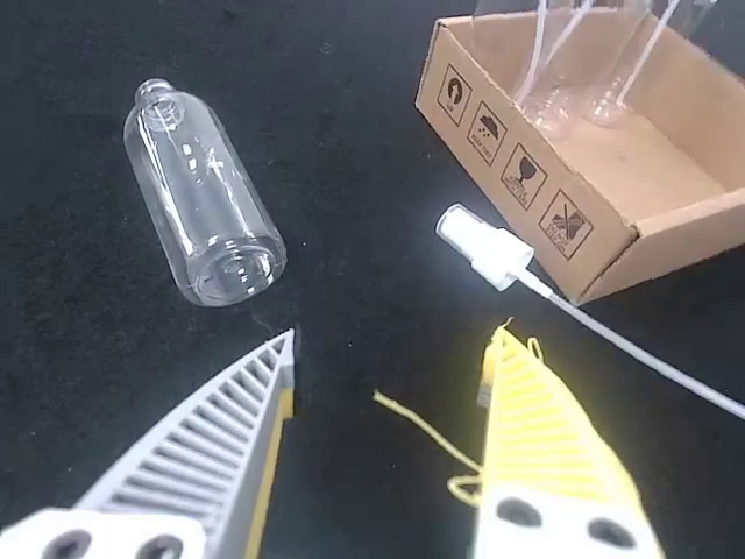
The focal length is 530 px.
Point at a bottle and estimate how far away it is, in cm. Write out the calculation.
Position in the image: (205, 198)
Endpoints: (149, 213), (242, 166)
Size in the image = √((242 − 149)² + (213 − 166)²) = 104 px
True size ≈ 4.3 cm
Depth = focal length × true size ÷ size in the image = 530 × 4.3 ÷ 104 = 21.9 cm
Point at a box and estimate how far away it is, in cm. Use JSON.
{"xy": [512, 174], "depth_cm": 25.4}
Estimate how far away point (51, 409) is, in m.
0.18
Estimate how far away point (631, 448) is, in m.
0.20
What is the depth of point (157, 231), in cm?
21.8
